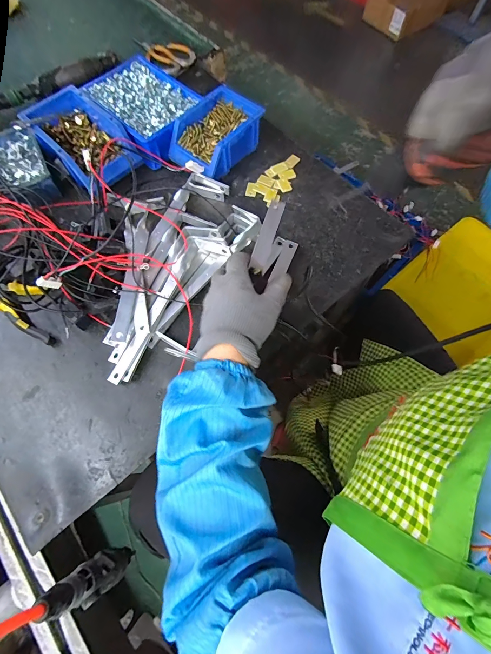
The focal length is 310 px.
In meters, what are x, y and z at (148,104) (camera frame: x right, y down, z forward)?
(-0.182, -0.418, 0.574)

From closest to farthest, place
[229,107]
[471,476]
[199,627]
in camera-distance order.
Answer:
[471,476] < [199,627] < [229,107]

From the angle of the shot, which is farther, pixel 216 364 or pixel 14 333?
pixel 14 333

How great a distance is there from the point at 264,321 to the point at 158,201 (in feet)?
1.165

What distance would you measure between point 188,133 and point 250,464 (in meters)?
0.548

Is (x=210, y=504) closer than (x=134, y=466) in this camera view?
Yes

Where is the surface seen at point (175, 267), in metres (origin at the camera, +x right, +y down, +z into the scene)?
(-0.110, -0.094, 0.482)

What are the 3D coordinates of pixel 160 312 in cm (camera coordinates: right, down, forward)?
(-12.3, -2.2, 44.7)

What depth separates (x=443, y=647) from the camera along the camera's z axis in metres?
0.144

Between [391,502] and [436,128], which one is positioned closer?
[436,128]

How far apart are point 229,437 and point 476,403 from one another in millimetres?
194

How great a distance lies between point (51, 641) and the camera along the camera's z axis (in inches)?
13.33

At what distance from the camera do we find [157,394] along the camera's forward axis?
42.4cm

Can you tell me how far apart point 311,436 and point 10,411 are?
0.459m

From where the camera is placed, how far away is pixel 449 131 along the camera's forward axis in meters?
0.171

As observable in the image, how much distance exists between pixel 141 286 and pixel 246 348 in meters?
0.258

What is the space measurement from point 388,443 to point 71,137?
698 mm

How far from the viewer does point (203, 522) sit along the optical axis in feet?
0.811

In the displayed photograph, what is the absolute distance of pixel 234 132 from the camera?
51.9 centimetres

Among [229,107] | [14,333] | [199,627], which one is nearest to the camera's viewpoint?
[199,627]

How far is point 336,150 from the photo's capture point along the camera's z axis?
1.670 metres

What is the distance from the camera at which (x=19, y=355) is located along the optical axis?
1.462ft

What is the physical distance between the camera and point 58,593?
0.876 ft
